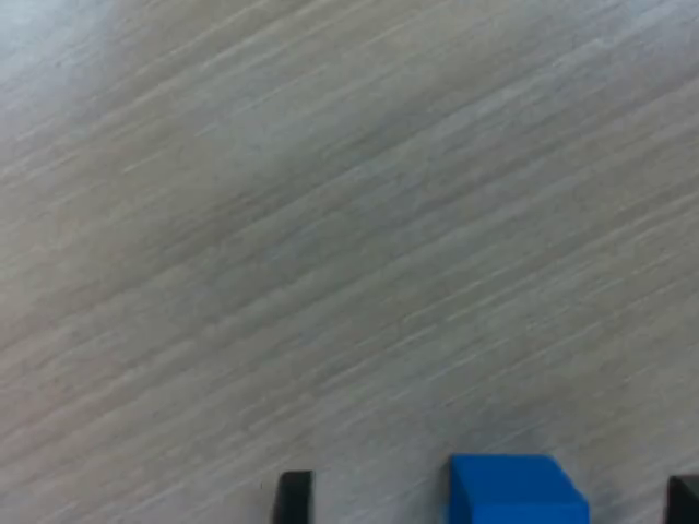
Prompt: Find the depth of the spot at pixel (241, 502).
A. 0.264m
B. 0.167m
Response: B. 0.167m

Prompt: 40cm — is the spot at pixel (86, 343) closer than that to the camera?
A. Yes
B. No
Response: A. Yes

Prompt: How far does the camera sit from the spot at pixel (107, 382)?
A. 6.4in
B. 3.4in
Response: A. 6.4in

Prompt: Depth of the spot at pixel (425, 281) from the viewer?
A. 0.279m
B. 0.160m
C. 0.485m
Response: B. 0.160m

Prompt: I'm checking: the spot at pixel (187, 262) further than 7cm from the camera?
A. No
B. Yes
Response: B. Yes

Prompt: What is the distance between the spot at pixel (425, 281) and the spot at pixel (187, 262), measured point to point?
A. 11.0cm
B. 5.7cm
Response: B. 5.7cm

